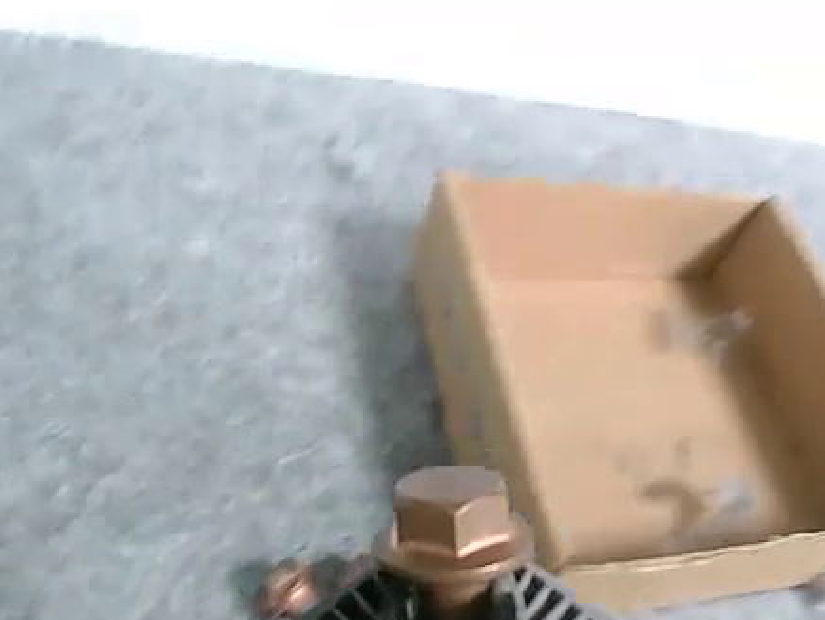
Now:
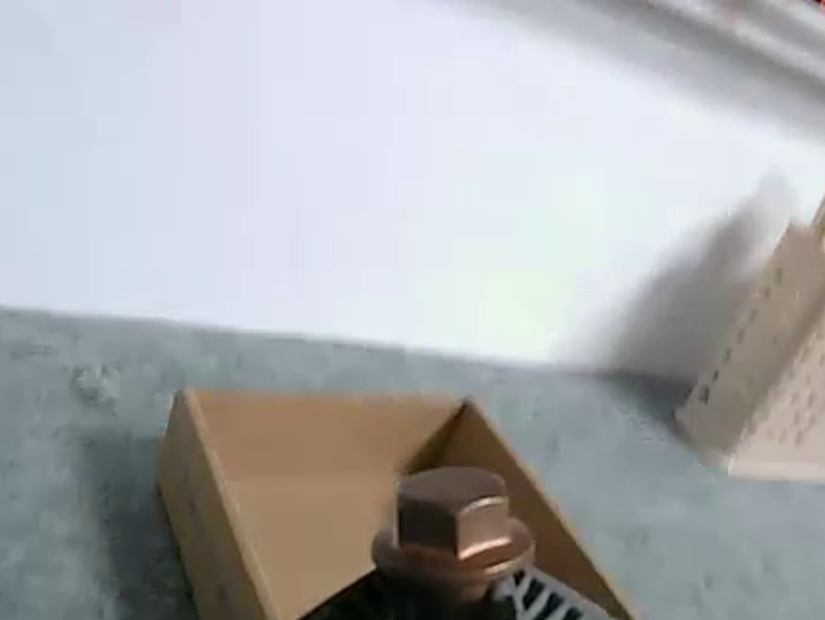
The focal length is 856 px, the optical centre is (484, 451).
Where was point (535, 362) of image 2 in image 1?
out of view
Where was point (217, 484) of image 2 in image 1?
[477, 299]
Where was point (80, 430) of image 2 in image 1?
[333, 211]
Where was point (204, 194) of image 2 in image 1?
out of view
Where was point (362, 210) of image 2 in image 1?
out of view
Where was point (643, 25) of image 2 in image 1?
out of view
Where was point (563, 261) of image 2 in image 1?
out of view
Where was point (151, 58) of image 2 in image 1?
out of view
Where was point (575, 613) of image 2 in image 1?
on the gripper
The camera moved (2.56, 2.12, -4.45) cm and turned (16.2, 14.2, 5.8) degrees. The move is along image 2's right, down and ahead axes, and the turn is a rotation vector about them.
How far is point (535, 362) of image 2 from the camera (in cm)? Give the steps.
In image 1: out of view, so can't triangulate
Depth ≈ 62.3 cm
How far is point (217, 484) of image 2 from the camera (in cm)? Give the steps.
In image 1: (477, 299)
Lens distortion: small
With the camera's turn undone = (477, 299) rotated by (-16.2, -14.2, -5.8) degrees = (257, 555)
Shift in y = 555 - 484 = 71 px
Pixels from centre = 555 - 451 = 104 px
Depth = (focal length · move down - pixels from centre · move ahead) / shift = (856 · 2.12 - 104 · (-4.45)) / 71 = (1814.72 - (-462.8)) / 71 = 2277.52 / 71 = 32.1 cm
